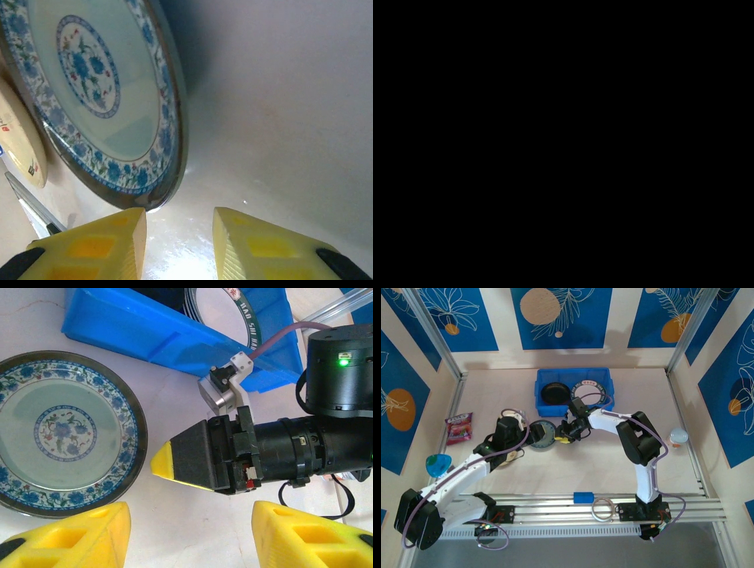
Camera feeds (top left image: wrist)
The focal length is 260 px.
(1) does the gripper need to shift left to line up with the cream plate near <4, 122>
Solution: yes
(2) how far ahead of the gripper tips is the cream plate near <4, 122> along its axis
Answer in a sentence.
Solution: For the fingertips to be even with the cream plate near <4, 122>, the arm must advance 0.195m.
